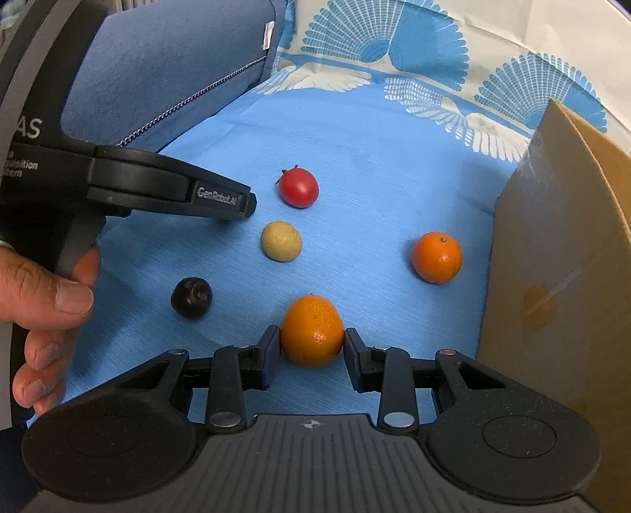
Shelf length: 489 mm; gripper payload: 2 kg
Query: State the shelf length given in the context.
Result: The shelf length is 489 mm.
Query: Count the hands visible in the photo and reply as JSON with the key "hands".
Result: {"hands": 1}
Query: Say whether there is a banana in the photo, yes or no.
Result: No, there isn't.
Query: What's the range from the camera to the dark plum seen at <191, 296>?
Result: 6.7 inches.
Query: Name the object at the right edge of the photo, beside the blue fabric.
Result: It is a cardboard box.
